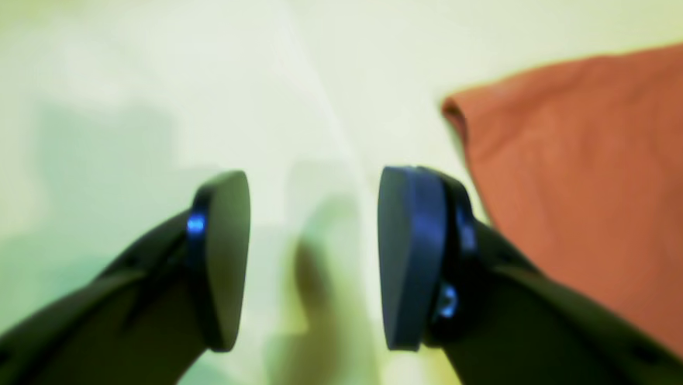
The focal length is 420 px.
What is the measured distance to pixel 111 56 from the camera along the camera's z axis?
13.2cm

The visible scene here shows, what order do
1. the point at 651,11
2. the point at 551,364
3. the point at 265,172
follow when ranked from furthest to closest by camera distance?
1. the point at 651,11
2. the point at 265,172
3. the point at 551,364

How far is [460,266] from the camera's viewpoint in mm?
84

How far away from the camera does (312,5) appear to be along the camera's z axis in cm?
15.2

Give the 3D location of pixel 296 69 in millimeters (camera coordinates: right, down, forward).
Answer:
(-16, -43, 147)

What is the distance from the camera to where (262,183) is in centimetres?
13.9

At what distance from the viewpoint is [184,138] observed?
13.4cm

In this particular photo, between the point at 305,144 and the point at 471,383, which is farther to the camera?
the point at 305,144

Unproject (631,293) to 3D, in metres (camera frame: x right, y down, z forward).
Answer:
(0.124, 0.044, 0.183)

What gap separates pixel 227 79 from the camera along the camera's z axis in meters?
0.14

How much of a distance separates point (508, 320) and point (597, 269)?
13.2 centimetres

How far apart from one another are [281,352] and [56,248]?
75 millimetres

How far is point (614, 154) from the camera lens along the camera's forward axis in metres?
0.19

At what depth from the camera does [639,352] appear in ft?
0.19

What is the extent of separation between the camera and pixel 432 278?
0.270ft

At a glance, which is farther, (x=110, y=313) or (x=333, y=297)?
(x=333, y=297)

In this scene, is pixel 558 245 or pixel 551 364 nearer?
pixel 551 364

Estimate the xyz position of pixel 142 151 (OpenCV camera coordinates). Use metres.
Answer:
(-0.063, -0.013, 0.130)

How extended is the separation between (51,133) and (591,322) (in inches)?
5.64

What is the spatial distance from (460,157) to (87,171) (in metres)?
0.13

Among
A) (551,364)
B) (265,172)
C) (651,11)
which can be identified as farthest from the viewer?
(651,11)

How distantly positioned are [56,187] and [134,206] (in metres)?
0.02

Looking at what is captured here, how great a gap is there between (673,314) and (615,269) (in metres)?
0.04
